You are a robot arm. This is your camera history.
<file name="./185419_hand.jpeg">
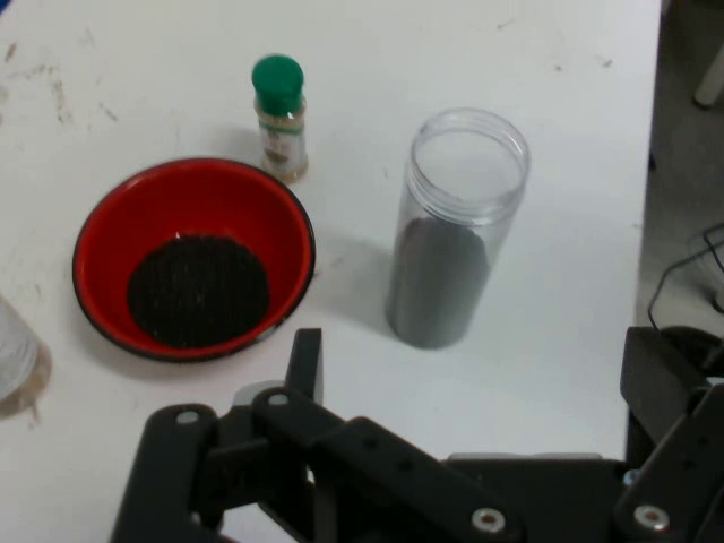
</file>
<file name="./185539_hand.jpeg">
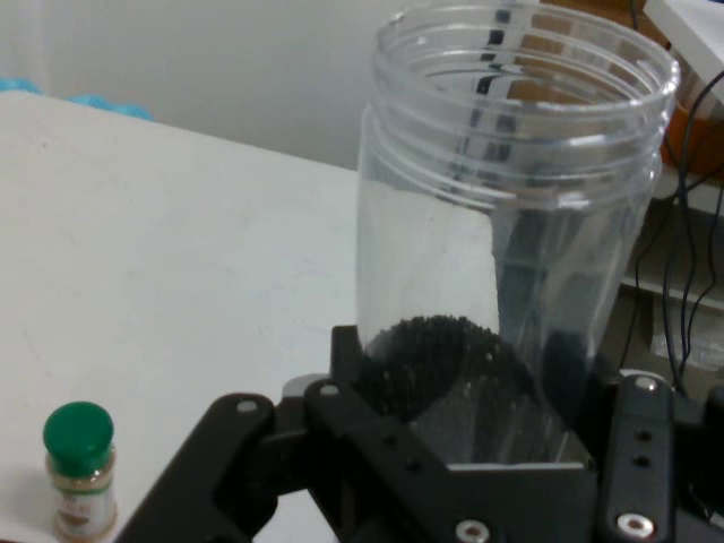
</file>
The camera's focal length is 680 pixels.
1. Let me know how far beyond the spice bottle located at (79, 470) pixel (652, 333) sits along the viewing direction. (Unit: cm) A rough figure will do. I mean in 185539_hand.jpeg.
133 cm
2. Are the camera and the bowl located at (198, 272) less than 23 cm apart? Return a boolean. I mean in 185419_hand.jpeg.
false
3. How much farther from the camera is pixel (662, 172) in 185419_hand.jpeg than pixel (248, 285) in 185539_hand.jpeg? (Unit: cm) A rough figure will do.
79 cm
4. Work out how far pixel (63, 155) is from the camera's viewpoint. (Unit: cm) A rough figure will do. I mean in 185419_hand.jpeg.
56 cm
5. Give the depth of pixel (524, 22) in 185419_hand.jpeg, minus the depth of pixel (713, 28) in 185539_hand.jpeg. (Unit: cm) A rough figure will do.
-34 cm
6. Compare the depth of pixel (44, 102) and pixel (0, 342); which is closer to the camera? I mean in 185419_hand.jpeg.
pixel (0, 342)
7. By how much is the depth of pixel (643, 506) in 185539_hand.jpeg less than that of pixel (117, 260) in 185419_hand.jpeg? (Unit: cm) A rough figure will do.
38 cm
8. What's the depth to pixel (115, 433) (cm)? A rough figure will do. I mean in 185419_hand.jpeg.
45 cm
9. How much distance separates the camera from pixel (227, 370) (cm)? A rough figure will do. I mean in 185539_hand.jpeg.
57 cm
